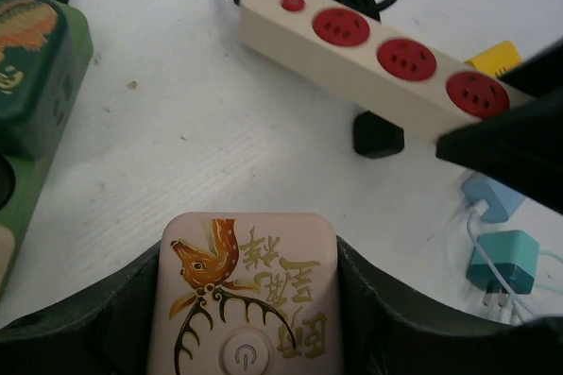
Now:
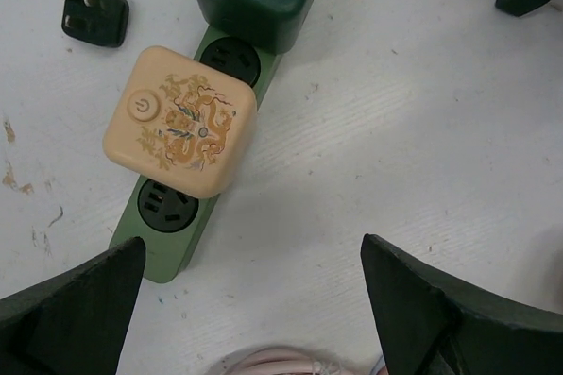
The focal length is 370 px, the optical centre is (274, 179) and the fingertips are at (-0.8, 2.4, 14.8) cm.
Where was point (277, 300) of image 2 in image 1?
out of view
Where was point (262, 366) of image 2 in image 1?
out of view
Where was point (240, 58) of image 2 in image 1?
out of view
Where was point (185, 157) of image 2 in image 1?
out of view
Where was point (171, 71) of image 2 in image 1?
out of view
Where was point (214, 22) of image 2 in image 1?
out of view
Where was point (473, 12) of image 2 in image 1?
[250, 94]
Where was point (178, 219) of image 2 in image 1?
out of view
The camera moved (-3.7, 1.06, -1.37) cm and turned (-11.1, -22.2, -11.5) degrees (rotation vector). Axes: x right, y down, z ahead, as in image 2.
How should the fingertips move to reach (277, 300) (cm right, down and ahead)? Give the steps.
Match in image 1: out of view, so can't triangulate
Depth by eye ≈ 25.1 cm
Right of the camera = (x − centre x) × depth / focal length = (277 − 274) × 25.1 / 370 = 0.2 cm
Down from the camera = (y − centre y) × depth / focal length = (300 − 179) × 25.1 / 370 = 8.2 cm
From the fingertips = (right, down, depth) − fingertips = (0.2, 8.2, 25.1) − (-0.8, 2.4, 14.8) = (1.0, 5.8, 10.3) cm
Between the fingers? no
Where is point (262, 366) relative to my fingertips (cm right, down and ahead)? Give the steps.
Match in image 1: out of view, so can't triangulate
Depth by eye ≈ 23.6 cm
Right of the camera ≈ -0.8 cm
Down from the camera ≈ 12.1 cm
From the fingertips = (right, down, depth) − fingertips = (-0.8, 12.1, 23.6) − (-0.8, 2.4, 14.8) = (0.0, 9.7, 8.8) cm
Between the fingers? no
